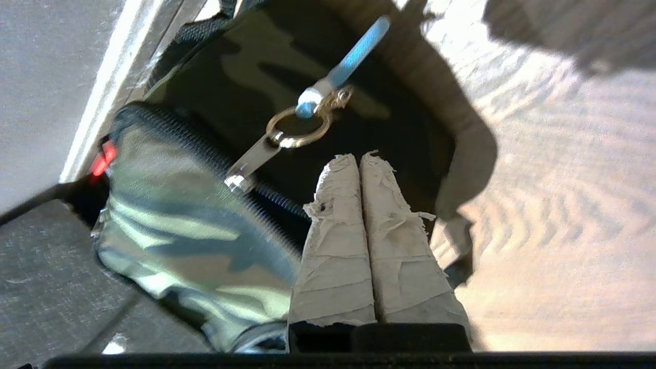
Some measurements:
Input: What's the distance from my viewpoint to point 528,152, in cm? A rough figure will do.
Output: About 26 centimeters
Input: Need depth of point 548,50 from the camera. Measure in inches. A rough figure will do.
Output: About 9 inches
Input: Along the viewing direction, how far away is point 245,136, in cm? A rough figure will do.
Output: About 16 centimeters
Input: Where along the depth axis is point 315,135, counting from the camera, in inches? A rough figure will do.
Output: About 7 inches
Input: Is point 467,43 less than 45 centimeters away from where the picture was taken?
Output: Yes
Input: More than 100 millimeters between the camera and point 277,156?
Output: Yes
